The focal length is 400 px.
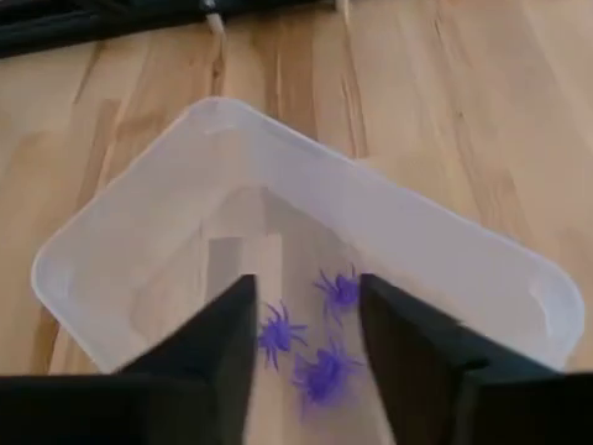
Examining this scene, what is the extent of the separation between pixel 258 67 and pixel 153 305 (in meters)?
0.194

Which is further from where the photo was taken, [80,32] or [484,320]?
[80,32]

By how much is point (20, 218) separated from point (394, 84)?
0.904 feet

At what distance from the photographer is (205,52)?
0.326m

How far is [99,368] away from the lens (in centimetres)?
20.6

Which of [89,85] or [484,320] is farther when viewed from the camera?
[89,85]

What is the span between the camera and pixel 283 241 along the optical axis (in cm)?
22.9

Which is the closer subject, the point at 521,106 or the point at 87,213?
the point at 87,213

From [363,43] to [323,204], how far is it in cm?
14.4

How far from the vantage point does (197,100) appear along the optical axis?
299 millimetres

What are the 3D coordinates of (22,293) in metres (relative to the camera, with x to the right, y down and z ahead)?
(-0.170, 0.044, 0.238)

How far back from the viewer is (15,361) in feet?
0.713

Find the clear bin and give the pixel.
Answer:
[121, 249]

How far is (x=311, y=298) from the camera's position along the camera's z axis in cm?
21.0

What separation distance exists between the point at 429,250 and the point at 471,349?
0.153 meters

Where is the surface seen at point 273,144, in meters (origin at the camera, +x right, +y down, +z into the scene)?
(-0.013, -0.044, 0.226)

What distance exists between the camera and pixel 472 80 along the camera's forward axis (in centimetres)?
26.8

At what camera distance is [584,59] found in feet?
0.860
